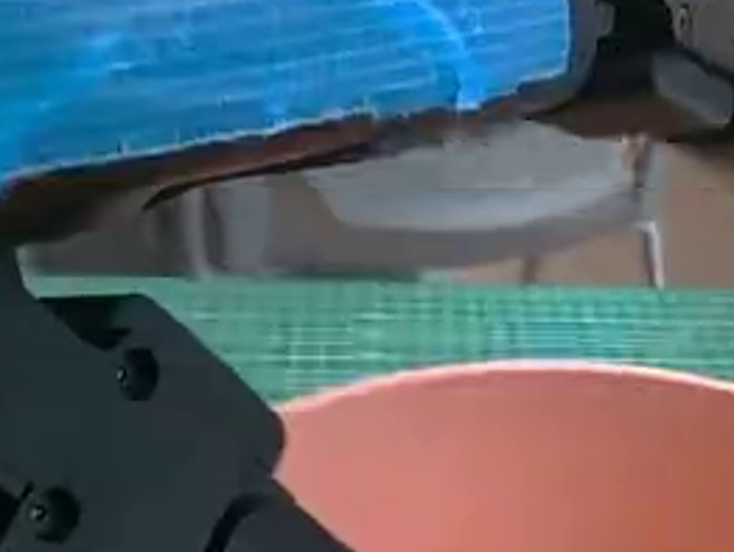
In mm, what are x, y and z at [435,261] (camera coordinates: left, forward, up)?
(-69, 1077, 13)

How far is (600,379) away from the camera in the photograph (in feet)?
0.793

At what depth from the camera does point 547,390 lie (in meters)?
0.242

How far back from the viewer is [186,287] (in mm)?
471

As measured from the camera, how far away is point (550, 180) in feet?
3.461

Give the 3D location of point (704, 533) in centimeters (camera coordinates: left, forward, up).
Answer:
(-7.8, 24.5, -6.0)

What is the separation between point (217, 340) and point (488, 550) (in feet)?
0.673

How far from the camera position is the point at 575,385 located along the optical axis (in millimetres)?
242

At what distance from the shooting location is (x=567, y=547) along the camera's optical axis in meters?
0.250

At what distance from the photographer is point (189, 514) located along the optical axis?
3.60 inches

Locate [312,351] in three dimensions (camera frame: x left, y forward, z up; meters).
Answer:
(0.019, 0.426, -0.029)

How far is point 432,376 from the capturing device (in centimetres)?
23.4

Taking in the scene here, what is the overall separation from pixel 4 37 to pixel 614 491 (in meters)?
0.212

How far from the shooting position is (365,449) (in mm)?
232
